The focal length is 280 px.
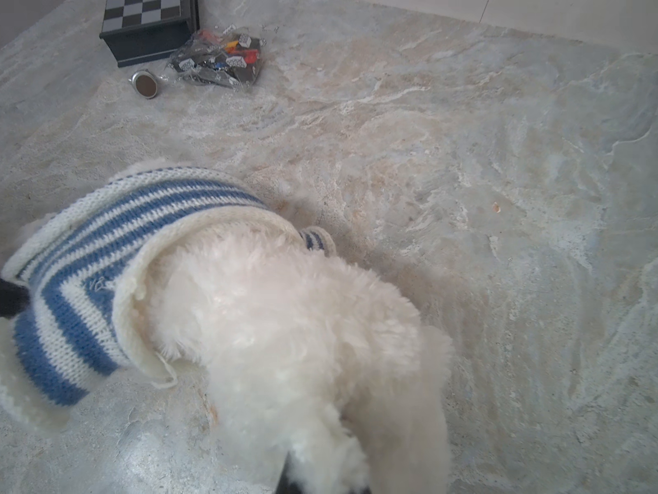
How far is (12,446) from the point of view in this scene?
20.0 cm

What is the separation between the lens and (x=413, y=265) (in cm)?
26.7

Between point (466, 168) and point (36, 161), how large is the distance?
1.684 feet

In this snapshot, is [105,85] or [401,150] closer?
[401,150]

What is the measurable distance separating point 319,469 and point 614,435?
26.7 centimetres

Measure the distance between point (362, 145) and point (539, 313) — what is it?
235 mm

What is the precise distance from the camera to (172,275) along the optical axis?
0.373ft

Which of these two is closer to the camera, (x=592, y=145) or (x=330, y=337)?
(x=330, y=337)

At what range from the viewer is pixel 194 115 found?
36.4 cm

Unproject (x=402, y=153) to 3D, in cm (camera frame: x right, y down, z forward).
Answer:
(8.3, -9.8, 32.9)

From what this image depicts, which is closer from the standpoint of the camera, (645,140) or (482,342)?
(482,342)

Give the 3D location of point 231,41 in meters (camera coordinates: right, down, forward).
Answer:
(-0.133, -0.258, 0.388)

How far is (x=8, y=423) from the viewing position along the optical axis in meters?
0.207

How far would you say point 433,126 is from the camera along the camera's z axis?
1.139 feet

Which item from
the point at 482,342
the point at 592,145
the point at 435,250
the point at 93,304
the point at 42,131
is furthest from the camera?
the point at 42,131

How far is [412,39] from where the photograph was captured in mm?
426

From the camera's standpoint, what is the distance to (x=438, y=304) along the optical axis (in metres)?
0.249

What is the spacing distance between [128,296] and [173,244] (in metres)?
0.026

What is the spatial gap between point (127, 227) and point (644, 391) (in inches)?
14.35

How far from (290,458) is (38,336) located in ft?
0.494

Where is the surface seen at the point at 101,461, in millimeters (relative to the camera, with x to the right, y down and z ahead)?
(-175, 154, 196)

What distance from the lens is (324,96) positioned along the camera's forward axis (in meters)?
0.375

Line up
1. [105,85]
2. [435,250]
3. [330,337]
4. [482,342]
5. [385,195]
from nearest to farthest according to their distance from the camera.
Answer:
[330,337] < [482,342] < [435,250] < [385,195] < [105,85]
